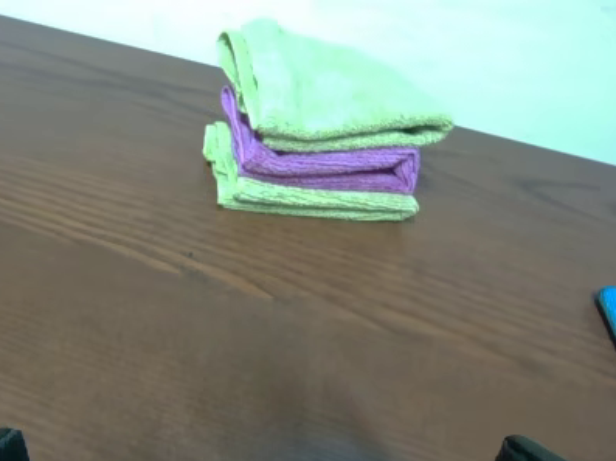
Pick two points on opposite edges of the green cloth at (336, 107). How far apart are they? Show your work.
Real size: about 16.4 cm
Edges: (222, 66), (434, 142)
Size in the image = sqrt((434 - 222)^2 + (142 - 66)^2) = 225 px
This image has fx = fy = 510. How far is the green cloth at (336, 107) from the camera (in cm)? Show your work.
Distance from the camera = focal length * real size / size in the image = 510 * 16.4 / 225 = 37.2 cm
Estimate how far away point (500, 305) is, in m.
0.355
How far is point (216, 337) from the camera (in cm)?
29.6
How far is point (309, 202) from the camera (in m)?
0.378
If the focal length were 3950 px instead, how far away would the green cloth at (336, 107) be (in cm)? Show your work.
Distance from the camera = focal length * real size / size in the image = 3950 * 16.4 / 225 = 287.9 cm
